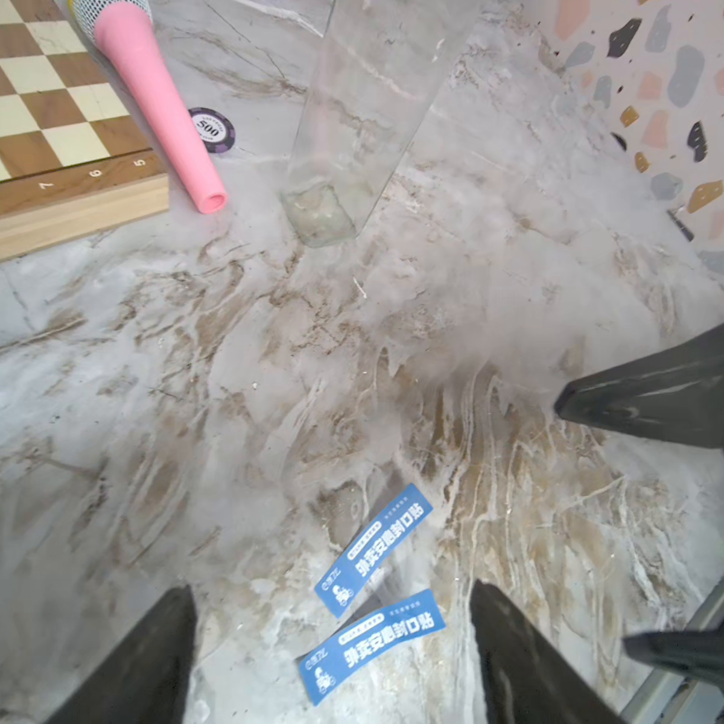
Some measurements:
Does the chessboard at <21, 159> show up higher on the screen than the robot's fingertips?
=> Yes.
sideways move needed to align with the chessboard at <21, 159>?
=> Roughly 165 mm to the left.
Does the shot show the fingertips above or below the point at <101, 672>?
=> In the shot, the fingertips are above the point at <101, 672>.
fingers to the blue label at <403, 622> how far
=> 143 mm, roughly.
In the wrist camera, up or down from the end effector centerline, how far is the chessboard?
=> Moving 88 mm up aligns it.
